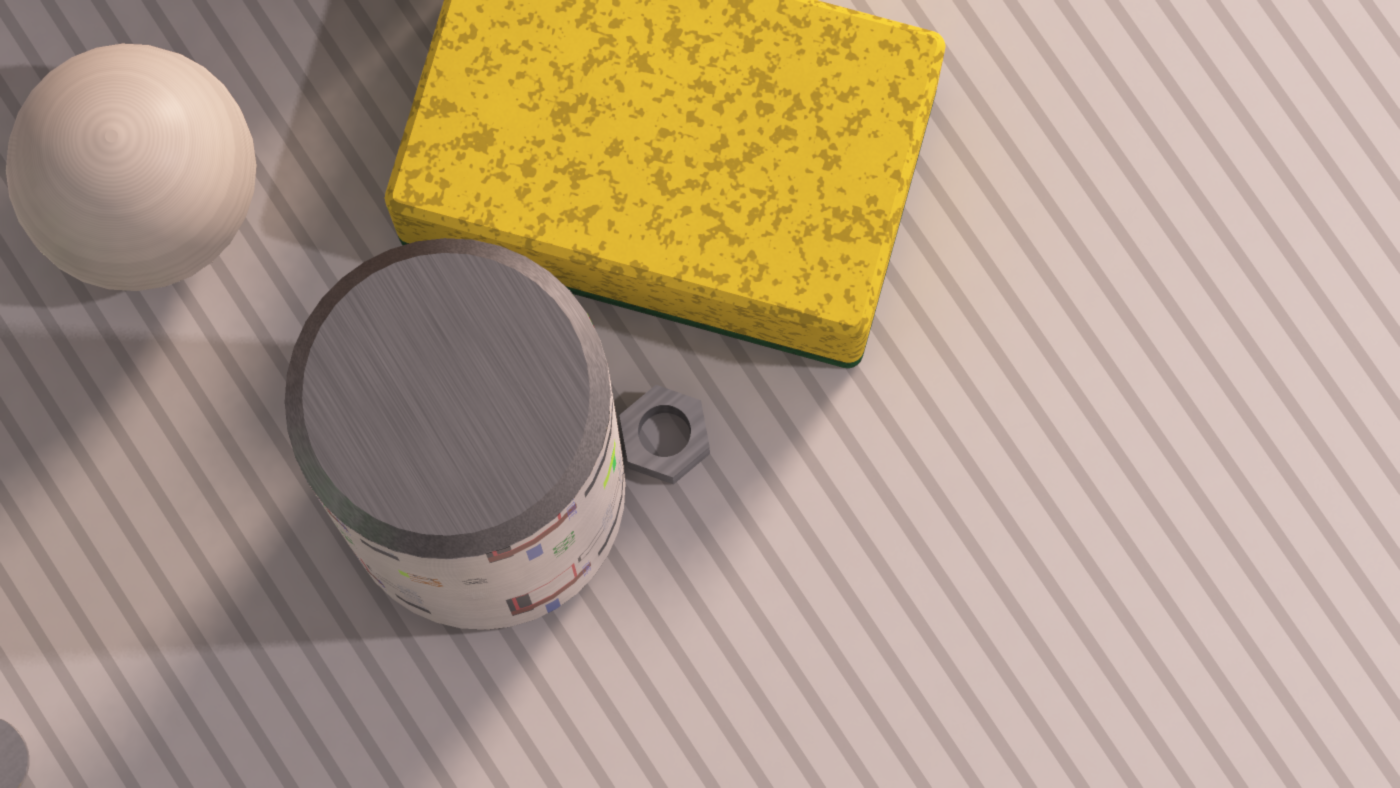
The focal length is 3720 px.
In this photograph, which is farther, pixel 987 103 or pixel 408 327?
pixel 987 103

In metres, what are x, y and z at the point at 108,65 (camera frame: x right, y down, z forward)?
(-0.133, -0.074, 0.838)

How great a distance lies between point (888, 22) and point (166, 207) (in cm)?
16.9

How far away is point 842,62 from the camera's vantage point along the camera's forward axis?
2.780ft

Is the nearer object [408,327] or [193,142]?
[408,327]

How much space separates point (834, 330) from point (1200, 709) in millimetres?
124

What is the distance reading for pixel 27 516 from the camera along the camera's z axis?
0.869m

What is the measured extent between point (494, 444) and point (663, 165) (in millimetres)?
118

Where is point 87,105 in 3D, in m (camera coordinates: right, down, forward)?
(-0.137, -0.064, 0.831)

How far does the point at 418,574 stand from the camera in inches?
30.59

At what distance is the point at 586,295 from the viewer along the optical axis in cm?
87.4

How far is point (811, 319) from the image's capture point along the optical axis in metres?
0.837

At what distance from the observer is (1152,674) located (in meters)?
0.861

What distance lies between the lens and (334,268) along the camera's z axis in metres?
0.880

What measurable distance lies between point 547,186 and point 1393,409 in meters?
0.205

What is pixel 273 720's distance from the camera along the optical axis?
860 mm
